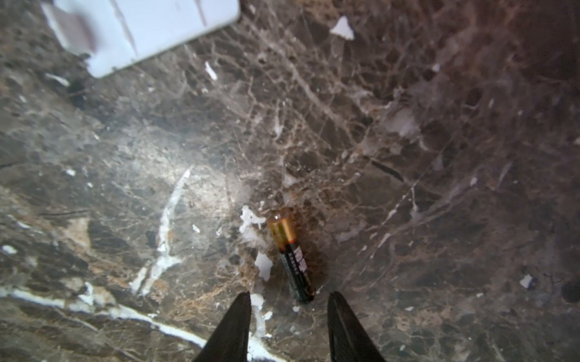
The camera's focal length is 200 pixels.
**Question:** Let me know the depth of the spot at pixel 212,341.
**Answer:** 6.4 centimetres.

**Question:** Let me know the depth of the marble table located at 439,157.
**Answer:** 8.8 centimetres.

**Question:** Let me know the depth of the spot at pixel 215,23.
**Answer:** 7.2 centimetres.

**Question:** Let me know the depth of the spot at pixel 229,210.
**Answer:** 9.3 centimetres.

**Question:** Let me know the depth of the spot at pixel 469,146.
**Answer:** 8.7 centimetres.

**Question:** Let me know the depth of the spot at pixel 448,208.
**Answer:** 9.5 centimetres.

